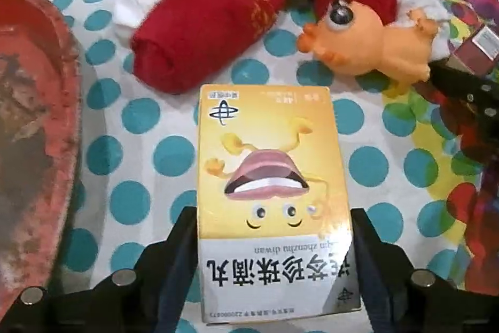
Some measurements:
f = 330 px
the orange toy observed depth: 17 centimetres
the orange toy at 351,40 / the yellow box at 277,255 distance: 12 centimetres
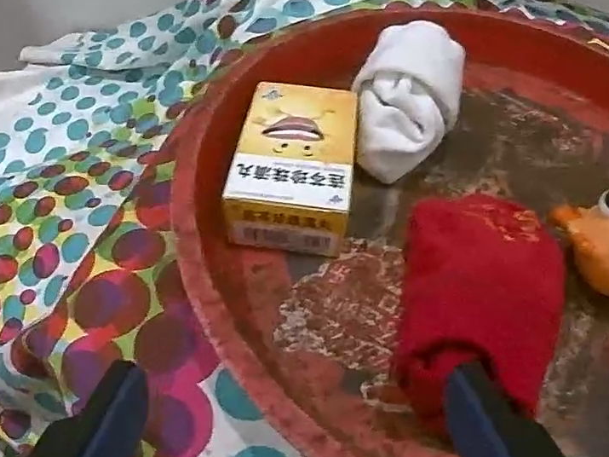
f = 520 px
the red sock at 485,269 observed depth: 16 centimetres
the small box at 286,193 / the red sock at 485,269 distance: 8 centimetres
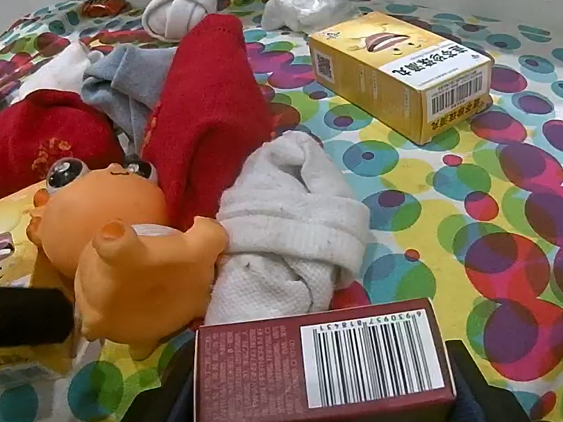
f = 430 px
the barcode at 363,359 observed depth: 9 centimetres
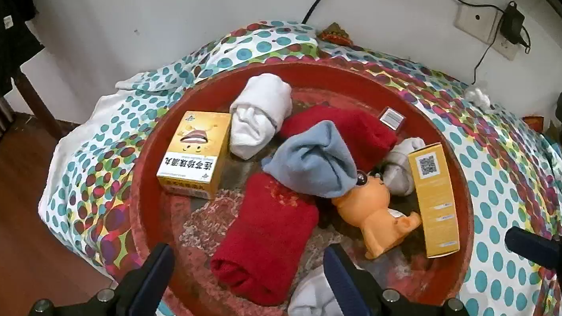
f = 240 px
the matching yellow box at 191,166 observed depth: 20 centimetres
